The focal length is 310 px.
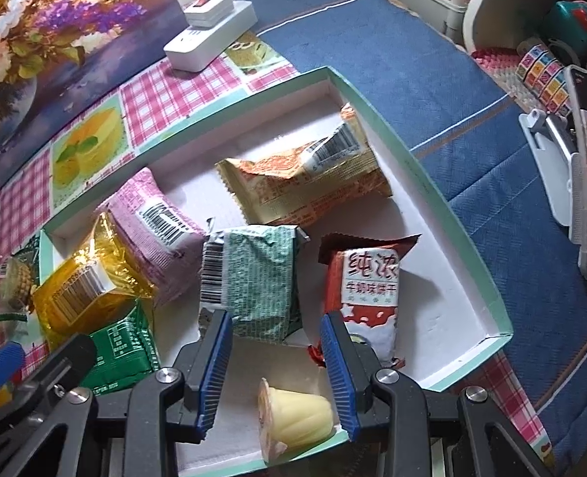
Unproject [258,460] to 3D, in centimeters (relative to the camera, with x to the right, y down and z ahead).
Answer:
(-1.8, 13.0, 14.3)

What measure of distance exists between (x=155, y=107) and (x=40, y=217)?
18.2 cm

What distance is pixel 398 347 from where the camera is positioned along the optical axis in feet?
0.558

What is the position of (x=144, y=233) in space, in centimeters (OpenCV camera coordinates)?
(-9.4, -0.3, 17.7)

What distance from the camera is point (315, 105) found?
236 mm

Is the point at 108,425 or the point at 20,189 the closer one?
the point at 108,425

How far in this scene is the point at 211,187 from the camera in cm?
22.5

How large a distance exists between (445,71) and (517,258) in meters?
0.187

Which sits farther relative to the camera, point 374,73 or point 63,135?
point 63,135

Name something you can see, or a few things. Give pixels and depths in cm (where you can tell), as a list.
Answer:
- white power strip (208, 33): 26.1 cm
- shallow teal-rimmed box (441, 285): 17.8 cm
- yellow jelly cup (297, 419): 13.1 cm
- blue cloth (367, 53): 25.6 cm
- stand (552, 166)

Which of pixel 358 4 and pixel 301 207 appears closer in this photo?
pixel 301 207

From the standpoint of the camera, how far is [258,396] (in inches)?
6.60

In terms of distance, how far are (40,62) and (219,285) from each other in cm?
35.9

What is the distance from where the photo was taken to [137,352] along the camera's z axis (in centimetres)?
14.7

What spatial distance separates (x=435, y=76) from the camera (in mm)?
238

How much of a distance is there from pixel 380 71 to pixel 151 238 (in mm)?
242

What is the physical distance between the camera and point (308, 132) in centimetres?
23.0

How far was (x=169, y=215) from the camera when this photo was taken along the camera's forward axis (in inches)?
7.26
